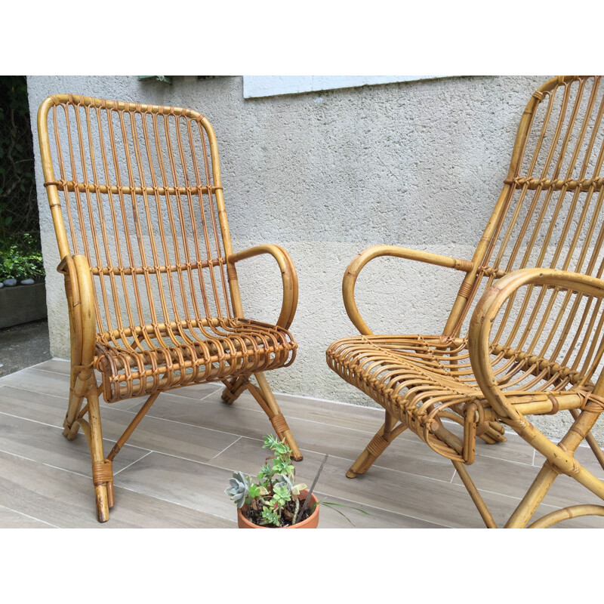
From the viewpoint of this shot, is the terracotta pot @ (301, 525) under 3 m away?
Yes.
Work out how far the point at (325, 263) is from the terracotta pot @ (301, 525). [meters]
0.97 m.
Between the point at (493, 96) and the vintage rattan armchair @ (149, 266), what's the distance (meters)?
0.93 m.
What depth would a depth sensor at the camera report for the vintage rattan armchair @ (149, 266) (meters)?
1.99 m.
